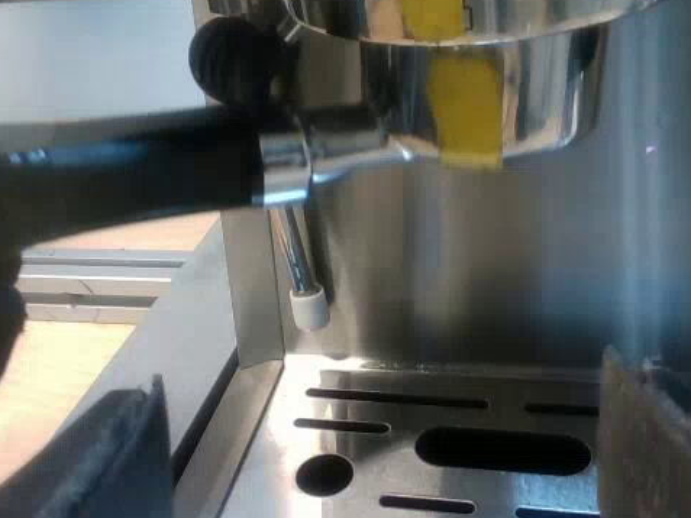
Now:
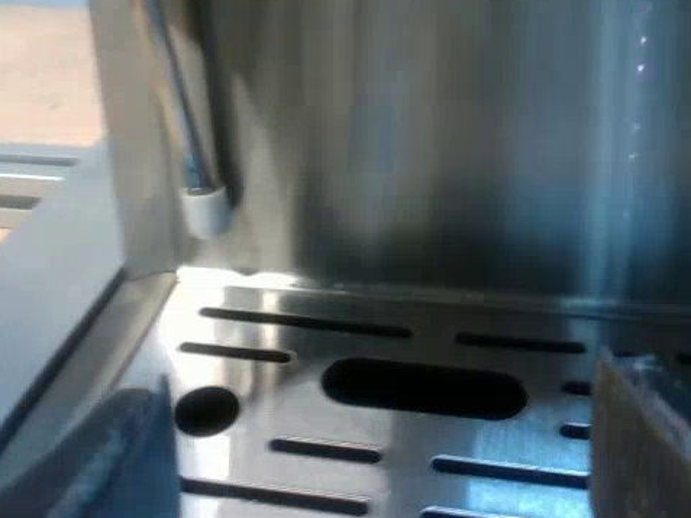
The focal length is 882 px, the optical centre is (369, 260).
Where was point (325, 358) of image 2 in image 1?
[416, 428]
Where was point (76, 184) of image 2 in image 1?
[183, 284]
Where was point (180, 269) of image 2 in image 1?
[285, 357]
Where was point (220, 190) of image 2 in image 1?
[320, 292]
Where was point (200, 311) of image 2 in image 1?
[307, 392]
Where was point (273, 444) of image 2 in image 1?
[381, 500]
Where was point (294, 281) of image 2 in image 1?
[381, 364]
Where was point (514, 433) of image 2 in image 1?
[583, 485]
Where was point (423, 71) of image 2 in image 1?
[487, 191]
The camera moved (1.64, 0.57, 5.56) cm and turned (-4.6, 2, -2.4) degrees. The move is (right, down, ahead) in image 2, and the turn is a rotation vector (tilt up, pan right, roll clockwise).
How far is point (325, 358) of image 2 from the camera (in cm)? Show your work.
Match in image 1: (416, 428)
Lens distortion: small
Corrected for the turn = (416, 428) rotated by (4.6, -2, 2.4) degrees = (379, 357)
Disparity in x = 379 - 325 = 54 px
Pixels from centre = 379 - 369 = 10 px
Depth = (focal length * move right - pixels from centre * move ahead) / disparity = (882 * 1.64 - 10 * 5.56) / 54 = (1446.48 - 55.6) / 54 = 1390.88 / 54 = 25.8 cm
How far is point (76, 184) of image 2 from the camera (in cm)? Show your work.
Match in image 1: (183, 284)
Lens distortion: small
Corrected for the turn = (183, 284) rotated by (4.6, -2, 2.4) degrees = (151, 205)
Disparity in x = 151 - 76 = 75 px
Pixels from centre = 151 - 369 = -218 px
Depth = (focal length * move right - pixels from centre * move ahead) / disparity = (882 * 1.64 - (-218) * 5.56) / 75 = (1446.48 - (-1212.08)) / 75 = 2658.56 / 75 = 35.4 cm
